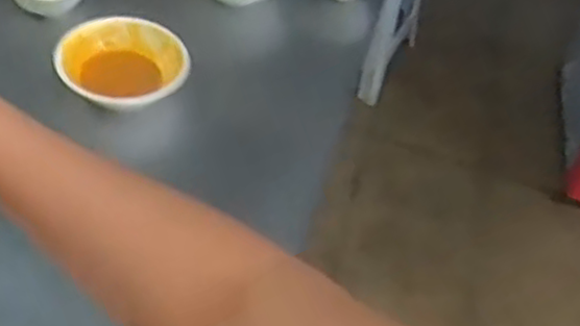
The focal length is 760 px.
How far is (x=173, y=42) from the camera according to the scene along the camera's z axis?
0.867 metres

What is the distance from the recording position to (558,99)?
2.168 metres

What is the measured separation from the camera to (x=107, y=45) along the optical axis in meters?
0.869

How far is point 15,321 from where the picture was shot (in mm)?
641

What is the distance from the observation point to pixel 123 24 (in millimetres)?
870

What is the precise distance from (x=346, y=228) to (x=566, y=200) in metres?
0.721

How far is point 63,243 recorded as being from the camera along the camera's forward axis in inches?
14.91

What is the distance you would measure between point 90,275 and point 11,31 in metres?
0.592

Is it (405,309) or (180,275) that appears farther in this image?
(405,309)

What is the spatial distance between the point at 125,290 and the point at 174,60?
53.3 cm

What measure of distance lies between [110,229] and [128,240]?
0.038 feet

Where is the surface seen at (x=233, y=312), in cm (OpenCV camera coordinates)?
(-2.6, 6.7, 34.2)

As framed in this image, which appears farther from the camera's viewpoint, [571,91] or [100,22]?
[571,91]

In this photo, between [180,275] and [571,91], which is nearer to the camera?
[180,275]

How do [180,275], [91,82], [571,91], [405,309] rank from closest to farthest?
[180,275] < [91,82] < [405,309] < [571,91]

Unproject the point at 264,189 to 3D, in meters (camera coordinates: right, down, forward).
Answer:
(-0.033, 0.031, 0.921)

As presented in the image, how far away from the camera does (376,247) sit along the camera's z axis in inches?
67.69

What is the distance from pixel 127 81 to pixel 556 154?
1.548m

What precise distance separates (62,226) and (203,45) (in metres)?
0.667

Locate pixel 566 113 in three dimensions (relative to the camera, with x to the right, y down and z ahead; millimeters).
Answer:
(719, -136, 2096)

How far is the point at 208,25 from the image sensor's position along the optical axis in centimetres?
101.7

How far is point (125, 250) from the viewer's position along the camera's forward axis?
36.9 centimetres

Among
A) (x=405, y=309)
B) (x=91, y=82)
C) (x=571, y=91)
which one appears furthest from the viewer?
(x=571, y=91)
